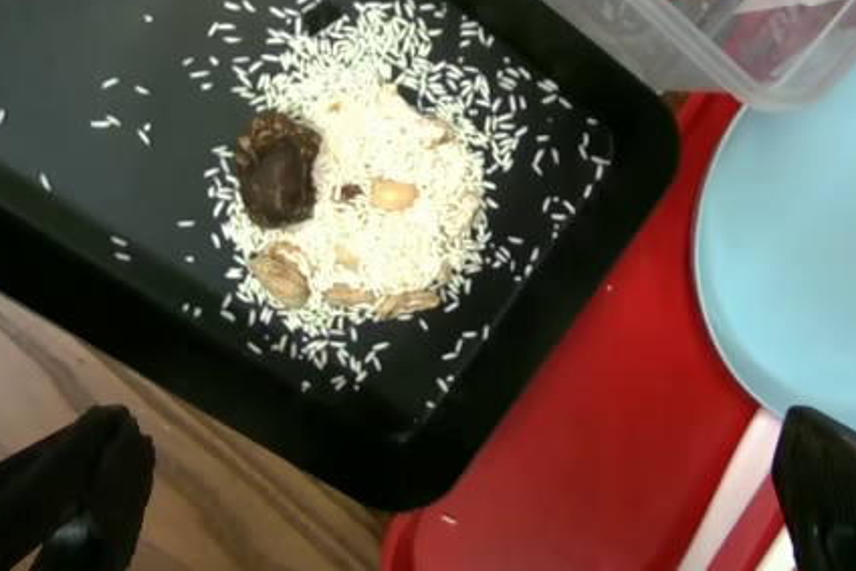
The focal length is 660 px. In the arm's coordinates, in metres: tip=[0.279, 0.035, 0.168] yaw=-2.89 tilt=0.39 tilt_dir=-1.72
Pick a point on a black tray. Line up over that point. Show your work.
Black tray: at (19, 67)
Spot straight below the gripper: (394, 251)
Error right in the image ≈ -0.139 m
Error up in the image ≈ 0.070 m
Image right, in the arm's axes = (cos(yaw), sin(yaw)) = (cos(-2.89), sin(-2.89)) = (-0.969, -0.249)
Image up, in the arm's axes = (-sin(yaw), cos(yaw)) = (0.249, -0.969)
Move = error right · image right + error up · image up = -0.139 · (-0.969, -0.249) + 0.070 · (0.249, -0.969) = (0.152, -0.033) m
New position = tip + move = (0.279, 0.035) + (0.152, -0.033) = (0.431, 0.002) m
Length of the move = √(0.152² + (-0.033)²) = 0.156 m
Lined up before the move (within 0.02 m)? 0.156 ≥ 0.02, so no
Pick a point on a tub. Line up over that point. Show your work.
Tub: at (826, 47)
Spot straight below the gripper: (394, 251)
Error right in the image ≈ 0.119 m
Error up in the image ≈ 0.072 m
Image right, in the arm's axes = (cos(yaw), sin(yaw)) = (cos(-2.89), sin(-2.89)) = (-0.969, -0.249)
Image up, in the arm's axes = (-sin(yaw), cos(yaw)) = (0.249, -0.969)
Move = error right · image right + error up · image up = 0.119 · (-0.969, -0.249) + 0.072 · (0.249, -0.969) = (-0.097, -0.099) m
New position = tip + move = (0.279, 0.035) + (-0.097, -0.099) = (0.182, -0.064) m
Length of the move = √((-0.097)² + (-0.099)²) = 0.139 m
Lined up before the move (within 0.02 m)? 0.139 ≥ 0.02, so no
